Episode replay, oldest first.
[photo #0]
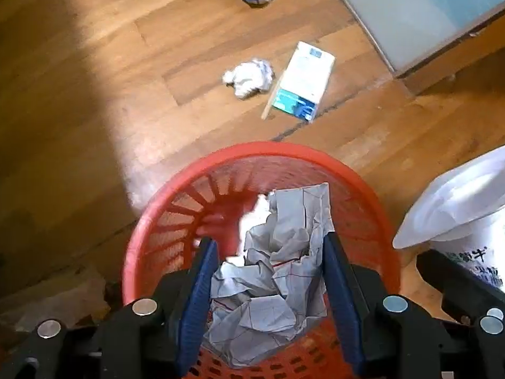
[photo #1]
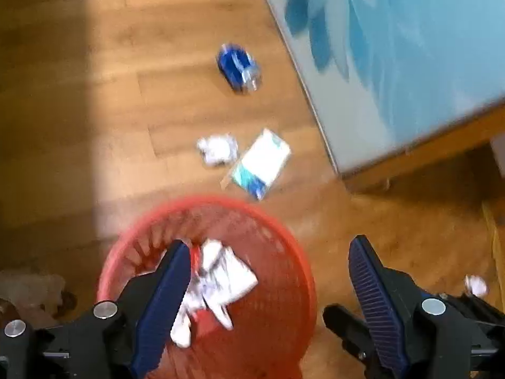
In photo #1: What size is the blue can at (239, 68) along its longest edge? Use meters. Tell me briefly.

0.128 meters.

